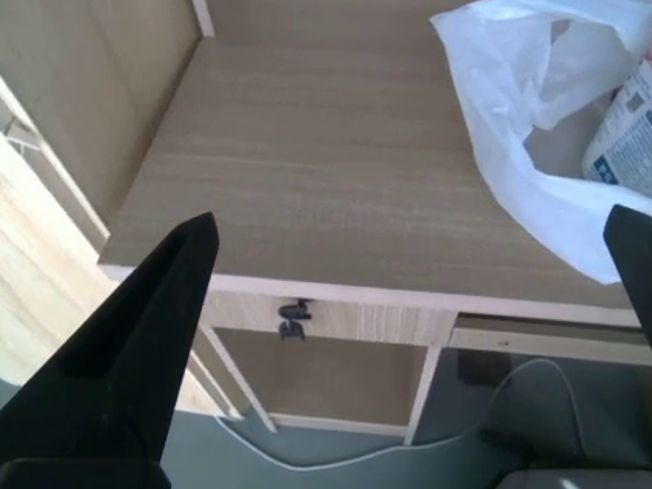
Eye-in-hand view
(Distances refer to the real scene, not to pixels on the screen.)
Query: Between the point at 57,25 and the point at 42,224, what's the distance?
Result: roughly 0.179 metres
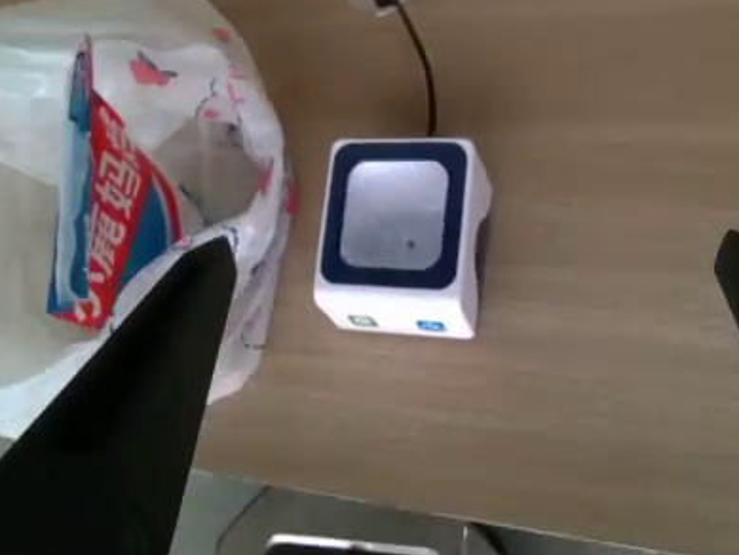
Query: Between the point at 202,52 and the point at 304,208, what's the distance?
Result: roughly 0.126 metres
